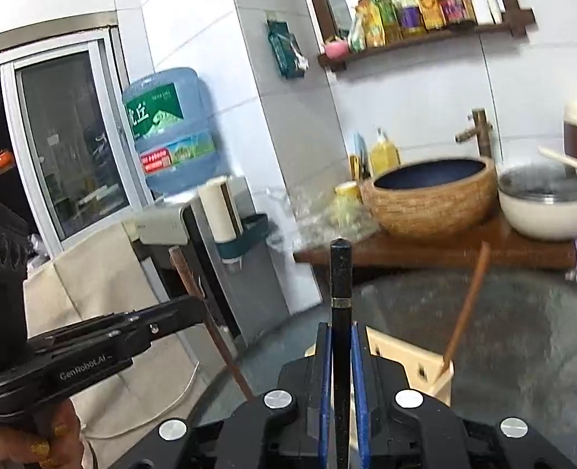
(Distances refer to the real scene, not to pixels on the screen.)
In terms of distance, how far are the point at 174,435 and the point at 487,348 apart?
51.5 cm

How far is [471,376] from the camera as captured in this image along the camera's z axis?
405 mm

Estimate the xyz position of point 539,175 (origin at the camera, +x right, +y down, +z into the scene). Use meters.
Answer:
(0.604, -0.152, 0.661)

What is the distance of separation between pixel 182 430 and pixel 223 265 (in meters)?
1.004

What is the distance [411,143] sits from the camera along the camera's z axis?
114.8 centimetres

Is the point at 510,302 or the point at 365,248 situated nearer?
the point at 510,302

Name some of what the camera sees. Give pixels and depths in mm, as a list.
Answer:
- black chopstick (341,285): 106 mm

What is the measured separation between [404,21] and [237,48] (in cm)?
52.8

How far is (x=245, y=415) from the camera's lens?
0.072 metres

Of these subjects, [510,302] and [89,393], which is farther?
[89,393]

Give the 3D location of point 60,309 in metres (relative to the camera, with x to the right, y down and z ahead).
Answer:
(-0.766, 0.235, 0.929)

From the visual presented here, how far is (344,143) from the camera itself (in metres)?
1.312

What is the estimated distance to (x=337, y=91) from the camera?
1.233m

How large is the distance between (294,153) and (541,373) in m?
0.924

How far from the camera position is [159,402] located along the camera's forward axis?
1.166 meters

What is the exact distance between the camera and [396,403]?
71mm

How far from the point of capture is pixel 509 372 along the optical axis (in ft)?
1.244

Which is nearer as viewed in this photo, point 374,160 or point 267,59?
point 267,59
